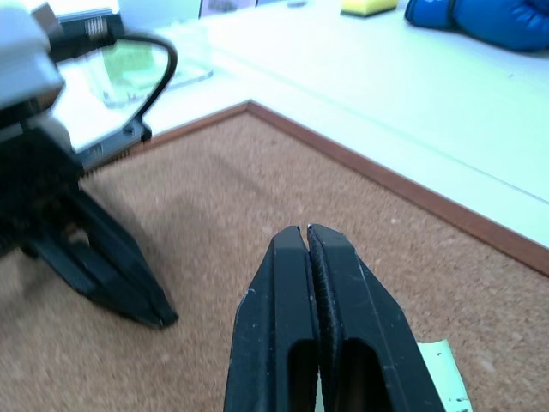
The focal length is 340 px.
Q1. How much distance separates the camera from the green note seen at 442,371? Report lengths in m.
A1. 0.129 meters, roughly.

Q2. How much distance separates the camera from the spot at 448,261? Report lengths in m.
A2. 0.171 meters, roughly.

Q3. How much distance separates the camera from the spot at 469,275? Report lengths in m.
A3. 0.163 meters, roughly.

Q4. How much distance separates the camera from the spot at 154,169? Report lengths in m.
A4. 0.255 meters, roughly.

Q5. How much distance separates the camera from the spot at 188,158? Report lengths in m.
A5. 0.264 meters, roughly.

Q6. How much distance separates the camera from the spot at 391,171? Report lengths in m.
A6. 0.230 meters, roughly.

